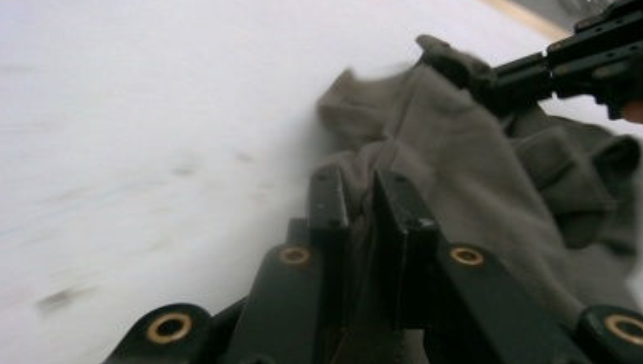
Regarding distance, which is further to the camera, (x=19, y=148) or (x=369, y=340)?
(x=19, y=148)

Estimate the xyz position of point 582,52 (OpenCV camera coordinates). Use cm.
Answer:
(16.9, -8.4, 23.2)

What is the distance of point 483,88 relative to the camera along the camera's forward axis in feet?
0.812

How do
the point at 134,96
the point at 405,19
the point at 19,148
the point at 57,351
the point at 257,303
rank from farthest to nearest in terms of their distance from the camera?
the point at 405,19 → the point at 134,96 → the point at 19,148 → the point at 57,351 → the point at 257,303

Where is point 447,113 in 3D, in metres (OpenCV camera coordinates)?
(0.068, -0.037, 0.195)

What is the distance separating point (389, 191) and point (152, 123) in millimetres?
162

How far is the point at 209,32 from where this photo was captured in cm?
28.1

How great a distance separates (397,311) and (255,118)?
0.556 feet

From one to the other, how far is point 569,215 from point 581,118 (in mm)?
153

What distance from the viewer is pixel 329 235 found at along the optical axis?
79mm

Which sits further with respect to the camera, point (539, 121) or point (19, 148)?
point (539, 121)

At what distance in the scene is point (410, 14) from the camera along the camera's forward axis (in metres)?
0.387

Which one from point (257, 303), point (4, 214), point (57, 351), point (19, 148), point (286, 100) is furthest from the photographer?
point (286, 100)

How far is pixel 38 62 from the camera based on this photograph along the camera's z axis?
0.219 metres

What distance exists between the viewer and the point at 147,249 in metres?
0.154

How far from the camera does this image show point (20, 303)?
13.0 centimetres

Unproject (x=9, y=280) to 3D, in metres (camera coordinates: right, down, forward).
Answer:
(-0.119, 0.037, 0.135)

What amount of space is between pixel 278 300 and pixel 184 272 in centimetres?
10.3

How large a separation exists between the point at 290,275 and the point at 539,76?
235 millimetres

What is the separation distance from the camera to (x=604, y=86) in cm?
19.6

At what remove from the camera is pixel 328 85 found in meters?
0.264

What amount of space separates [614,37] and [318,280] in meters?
0.261
